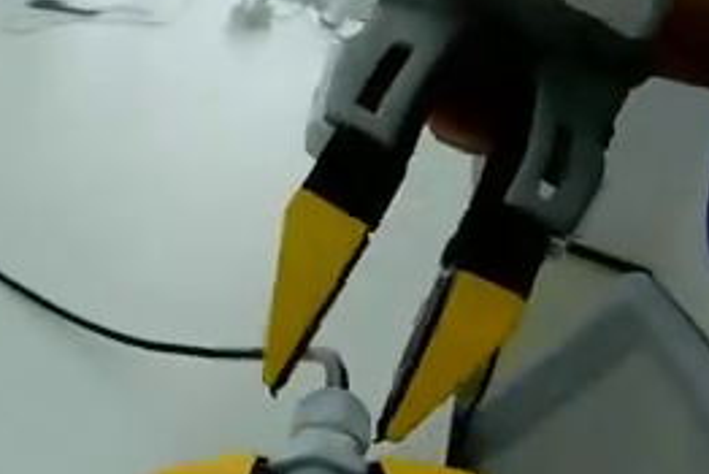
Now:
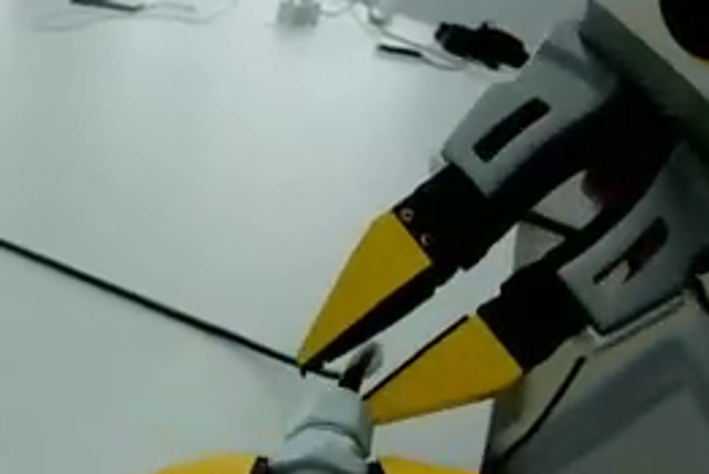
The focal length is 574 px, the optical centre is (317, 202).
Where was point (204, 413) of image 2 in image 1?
[178, 403]
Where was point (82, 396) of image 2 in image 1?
[59, 390]
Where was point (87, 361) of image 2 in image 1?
[62, 356]
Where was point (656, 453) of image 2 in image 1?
[617, 426]
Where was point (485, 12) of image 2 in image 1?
hidden
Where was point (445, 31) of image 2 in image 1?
hidden
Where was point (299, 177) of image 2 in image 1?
[258, 177]
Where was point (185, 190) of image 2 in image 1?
[148, 191]
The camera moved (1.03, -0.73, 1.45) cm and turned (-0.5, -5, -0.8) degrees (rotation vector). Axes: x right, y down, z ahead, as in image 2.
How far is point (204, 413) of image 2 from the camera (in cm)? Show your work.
Same point in image 1: (178, 403)
Lens distortion: too large to triangulate
Depth: about 33.2 cm
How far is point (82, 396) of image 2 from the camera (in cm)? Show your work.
Same point in image 1: (59, 390)
Lens distortion: too large to triangulate
Depth: about 31.6 cm
